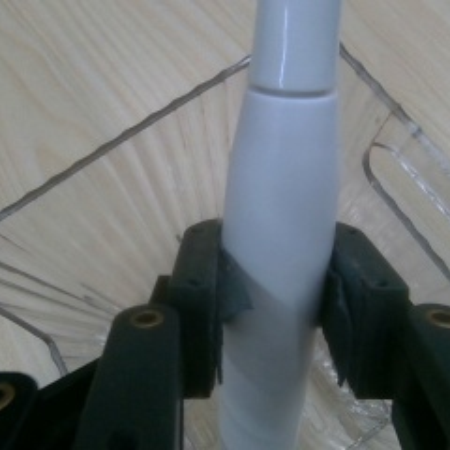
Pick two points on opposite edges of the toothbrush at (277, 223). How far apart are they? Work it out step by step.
Actual size ≈ 2.4 cm
Edge pixels: (223, 217), (333, 230)
Apparent size = √((333 − 223)² + (230 − 217)²) = 111 px
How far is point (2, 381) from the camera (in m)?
0.06
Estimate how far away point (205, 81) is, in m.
0.23
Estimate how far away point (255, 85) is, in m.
0.08
